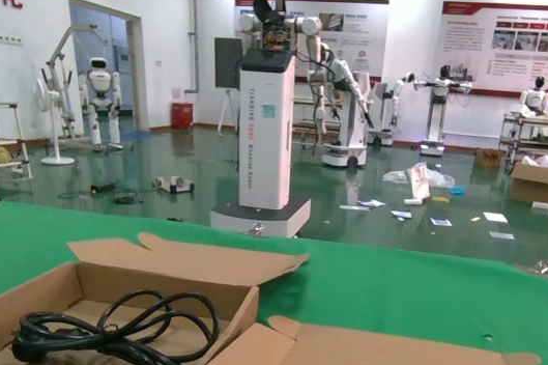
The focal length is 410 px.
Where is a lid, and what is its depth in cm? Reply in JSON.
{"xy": [257, 262], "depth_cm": 63.7}
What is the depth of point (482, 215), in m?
3.87
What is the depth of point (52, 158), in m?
4.80
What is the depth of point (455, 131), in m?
6.66
